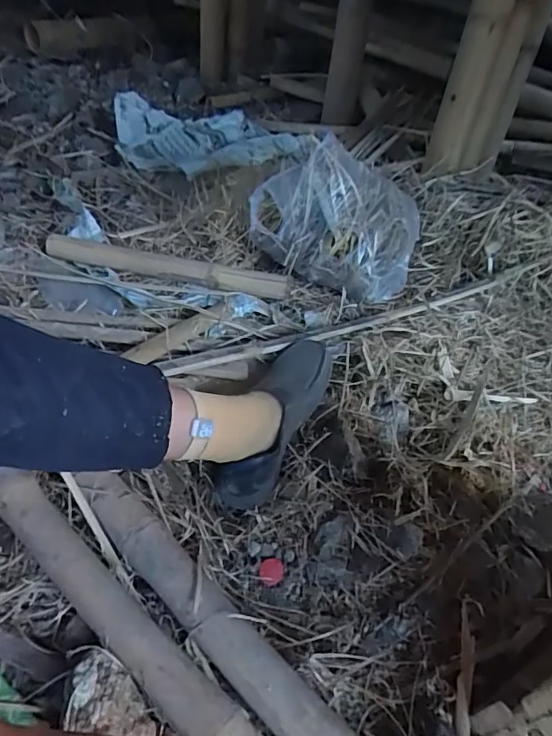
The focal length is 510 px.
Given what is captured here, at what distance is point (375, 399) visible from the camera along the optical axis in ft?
2.70

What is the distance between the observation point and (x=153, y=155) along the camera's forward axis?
129.2 cm

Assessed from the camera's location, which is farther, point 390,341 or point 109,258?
point 109,258

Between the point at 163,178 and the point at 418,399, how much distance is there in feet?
2.65

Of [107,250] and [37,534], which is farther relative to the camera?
[107,250]

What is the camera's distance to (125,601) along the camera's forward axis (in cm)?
52.3

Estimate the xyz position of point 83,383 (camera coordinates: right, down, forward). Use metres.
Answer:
(-0.183, 0.015, 0.485)

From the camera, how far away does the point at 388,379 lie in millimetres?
804

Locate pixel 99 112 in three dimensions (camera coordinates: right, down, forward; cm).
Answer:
(-51.6, -74.8, 149.1)

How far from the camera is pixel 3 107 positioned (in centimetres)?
132.8

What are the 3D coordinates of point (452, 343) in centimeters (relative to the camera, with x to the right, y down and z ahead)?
(29.6, -4.1, 85.6)

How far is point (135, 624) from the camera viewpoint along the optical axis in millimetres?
503

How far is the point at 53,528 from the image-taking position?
1.824ft

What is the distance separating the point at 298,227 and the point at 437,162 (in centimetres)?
46.7

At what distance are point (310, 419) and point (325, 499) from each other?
135 mm

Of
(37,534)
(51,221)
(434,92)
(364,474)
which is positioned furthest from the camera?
(434,92)

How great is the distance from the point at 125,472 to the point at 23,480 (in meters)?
0.11

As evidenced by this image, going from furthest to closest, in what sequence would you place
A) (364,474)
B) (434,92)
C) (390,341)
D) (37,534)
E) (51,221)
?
(434,92) > (51,221) > (390,341) > (364,474) > (37,534)

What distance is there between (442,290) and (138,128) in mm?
878

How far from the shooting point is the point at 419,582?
0.62 m

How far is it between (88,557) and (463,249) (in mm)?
860

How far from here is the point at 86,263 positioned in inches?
36.63
